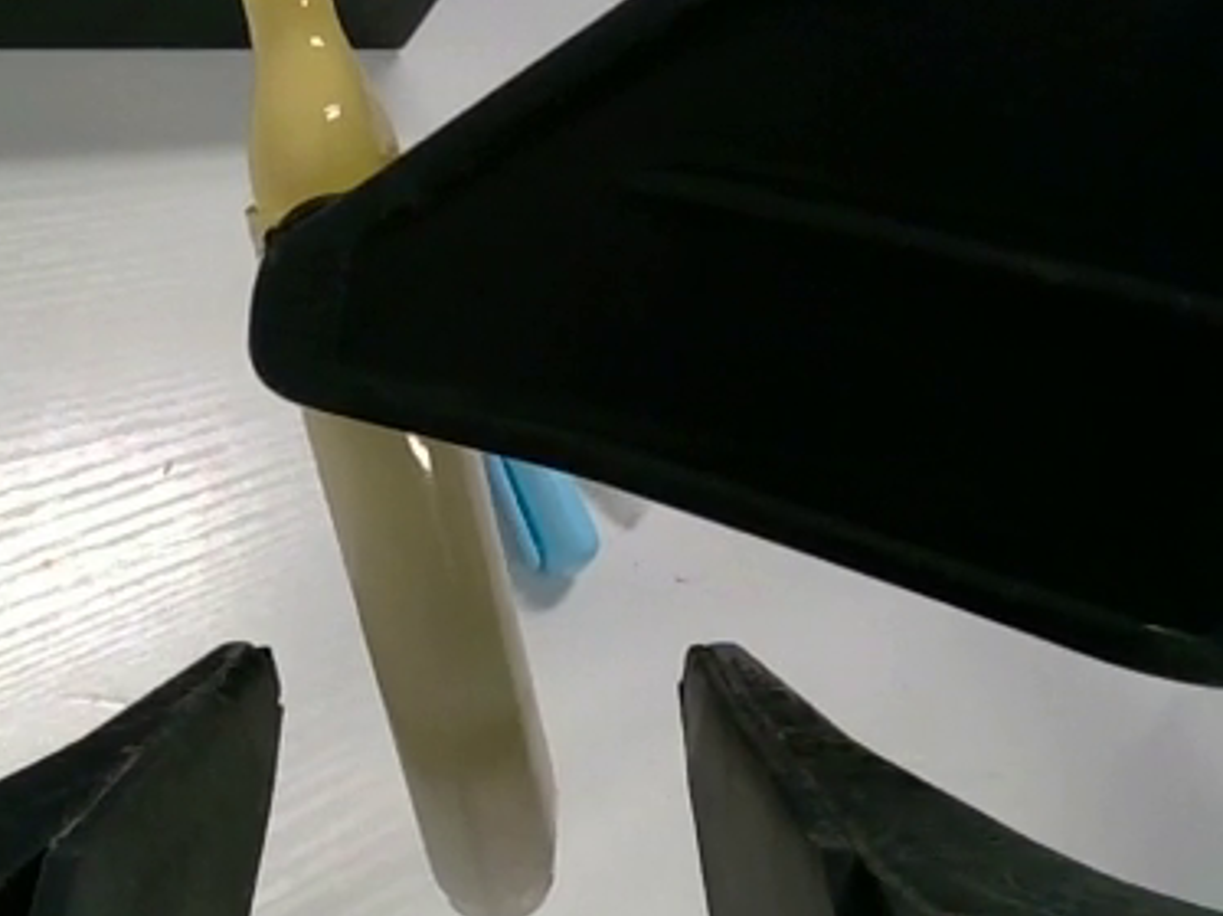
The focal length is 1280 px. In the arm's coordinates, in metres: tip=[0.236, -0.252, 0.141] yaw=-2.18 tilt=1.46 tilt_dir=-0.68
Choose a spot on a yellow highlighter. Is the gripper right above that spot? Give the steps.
Yellow highlighter: pixel (403, 492)
Spot straight below the gripper: (475, 664)
Gap right in the image ~ -0.024 m
Gap up in the image ~ 0.001 m
Image right, in the arm's axes = (cos(yaw), sin(yaw)) = (cos(-2.18), sin(-2.18)) = (-0.572, -0.820)
Image up, in the arm's axes = (-sin(yaw), cos(yaw)) = (0.820, -0.572)
Move = gap right * image right + gap up * image up = -0.024 * (-0.572, -0.820) + 0.001 * (0.820, -0.572) = (0.015, 0.019) m
Target = tip + move = (0.236, -0.252) + (0.015, 0.019) = (0.251, -0.233) m
Length of the move = sqrt(0.015**2 + 0.019**2) = 0.024 m
Lined up (within 0.02 m)? 0.024 >= 0.02, so no
